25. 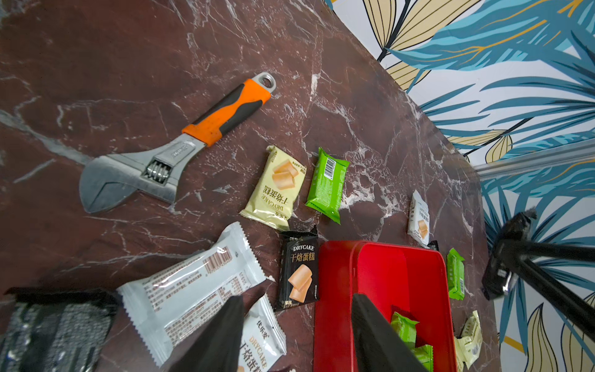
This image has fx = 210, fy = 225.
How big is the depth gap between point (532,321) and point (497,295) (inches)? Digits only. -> 12.9
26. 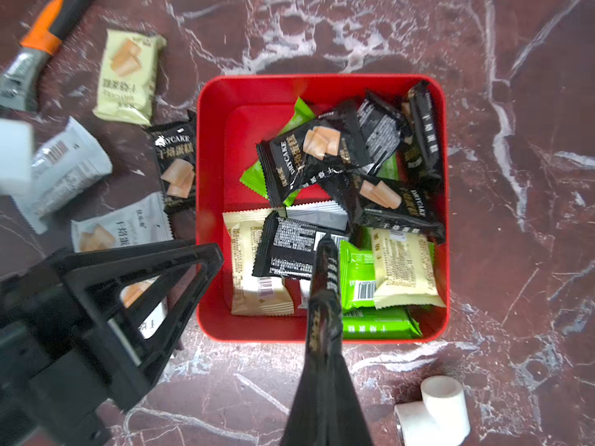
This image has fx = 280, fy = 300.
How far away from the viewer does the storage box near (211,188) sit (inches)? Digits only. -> 9.4
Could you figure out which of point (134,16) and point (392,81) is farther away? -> point (134,16)
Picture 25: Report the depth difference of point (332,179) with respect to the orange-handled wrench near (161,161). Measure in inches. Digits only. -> 3.9
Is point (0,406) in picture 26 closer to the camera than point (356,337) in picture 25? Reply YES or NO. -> NO
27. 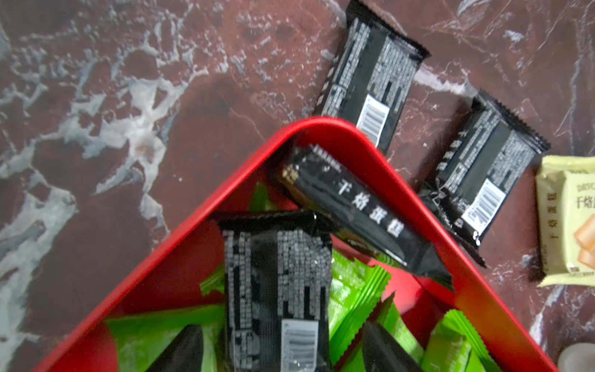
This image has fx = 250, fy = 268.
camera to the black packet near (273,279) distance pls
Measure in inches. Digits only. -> 3.7
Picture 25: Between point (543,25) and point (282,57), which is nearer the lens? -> point (282,57)
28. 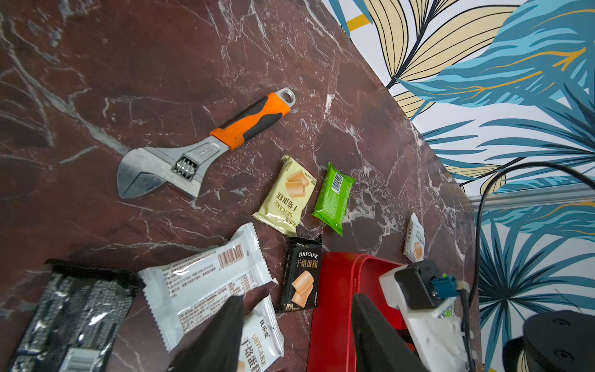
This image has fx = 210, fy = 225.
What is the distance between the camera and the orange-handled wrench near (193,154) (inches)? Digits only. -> 7.2
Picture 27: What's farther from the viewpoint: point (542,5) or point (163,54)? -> point (542,5)
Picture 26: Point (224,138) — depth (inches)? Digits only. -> 10.4
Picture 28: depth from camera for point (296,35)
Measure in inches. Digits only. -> 11.9
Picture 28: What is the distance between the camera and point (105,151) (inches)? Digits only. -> 6.1
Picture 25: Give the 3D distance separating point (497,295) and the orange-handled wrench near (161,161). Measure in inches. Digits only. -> 11.8
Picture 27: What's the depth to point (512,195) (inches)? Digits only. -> 6.8
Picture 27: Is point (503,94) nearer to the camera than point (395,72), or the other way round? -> point (395,72)
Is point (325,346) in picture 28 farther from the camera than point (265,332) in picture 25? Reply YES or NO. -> YES
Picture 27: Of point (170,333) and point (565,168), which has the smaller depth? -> point (170,333)
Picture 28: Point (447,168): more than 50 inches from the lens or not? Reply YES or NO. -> NO
